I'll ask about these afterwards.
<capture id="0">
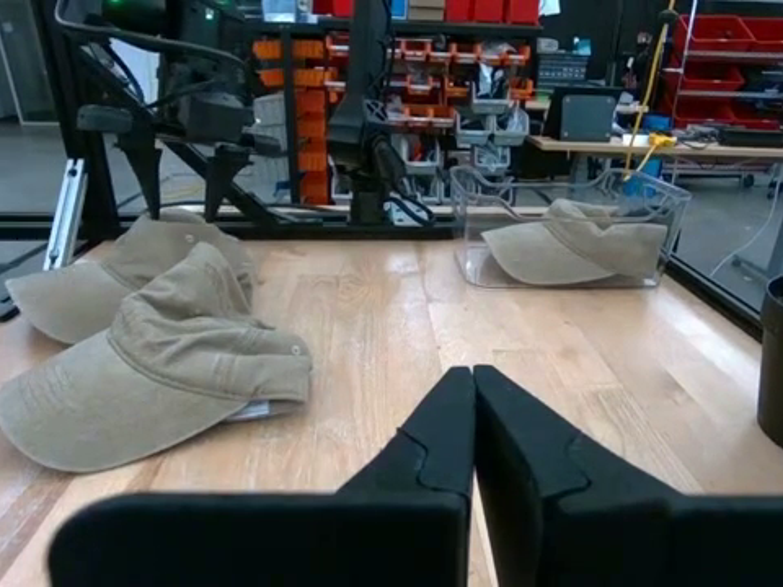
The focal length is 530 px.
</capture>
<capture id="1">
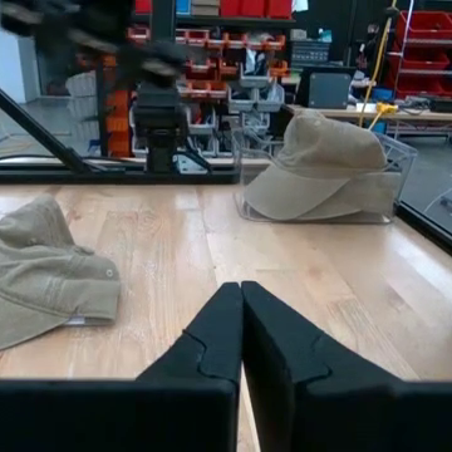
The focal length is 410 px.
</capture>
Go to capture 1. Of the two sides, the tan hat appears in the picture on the right.
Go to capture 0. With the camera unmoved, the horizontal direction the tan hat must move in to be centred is right.
